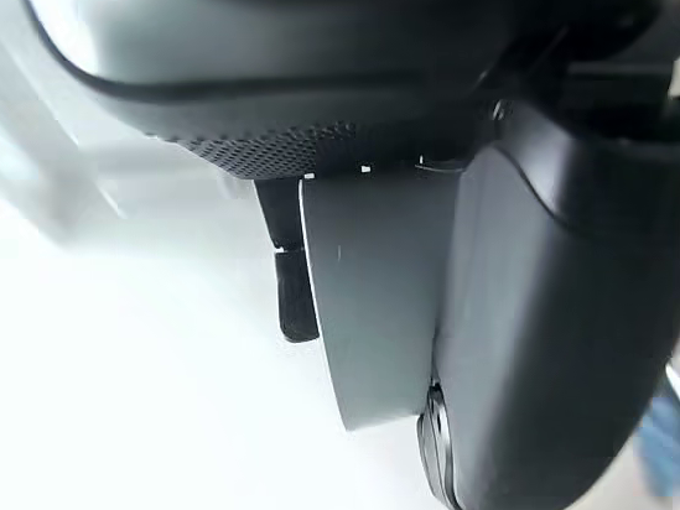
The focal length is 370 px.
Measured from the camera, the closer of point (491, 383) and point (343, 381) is point (491, 383).
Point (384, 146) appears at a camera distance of 7cm.
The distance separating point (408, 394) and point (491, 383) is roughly 4cm.
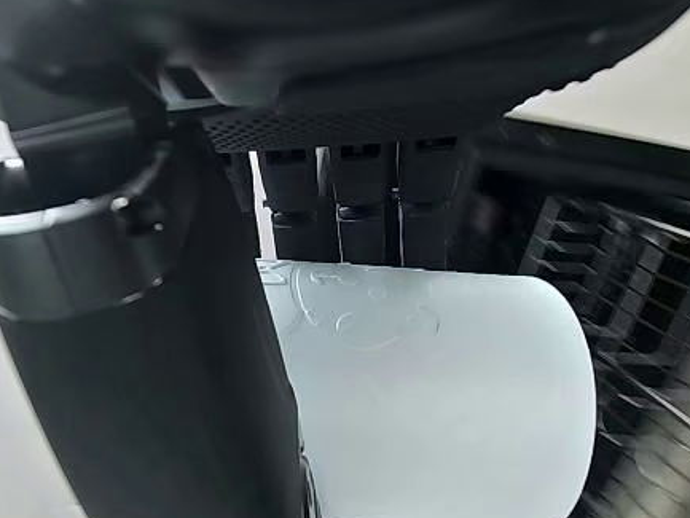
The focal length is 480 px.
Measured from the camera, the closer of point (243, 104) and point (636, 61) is point (243, 104).
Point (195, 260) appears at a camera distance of 6cm.
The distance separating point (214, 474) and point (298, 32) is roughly 6cm.
